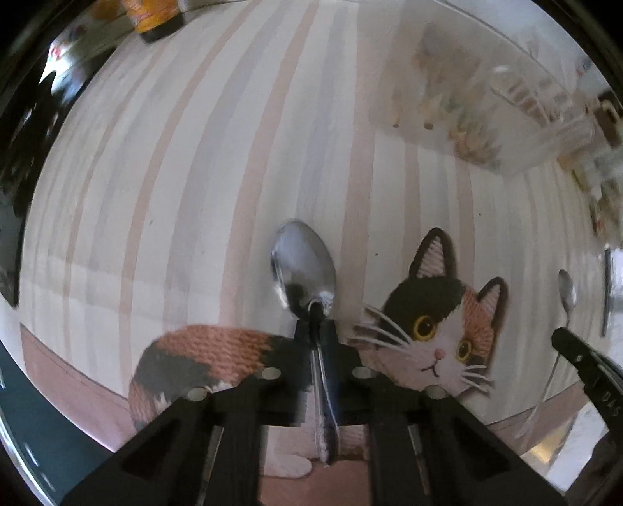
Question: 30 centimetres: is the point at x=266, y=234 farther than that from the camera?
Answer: No.

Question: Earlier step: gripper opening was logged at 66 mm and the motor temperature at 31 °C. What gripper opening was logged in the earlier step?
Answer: 66 mm

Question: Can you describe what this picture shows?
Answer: A black gripper is over a striped cloth with a calico cat design, with a metal spoon between its jaws, another spoon to the right, and a clear plastic container near the top right.

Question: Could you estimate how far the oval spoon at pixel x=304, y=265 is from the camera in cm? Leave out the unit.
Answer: 12.6

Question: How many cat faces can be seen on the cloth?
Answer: There is one cat face on the cloth.

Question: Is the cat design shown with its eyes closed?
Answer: No, they're open.

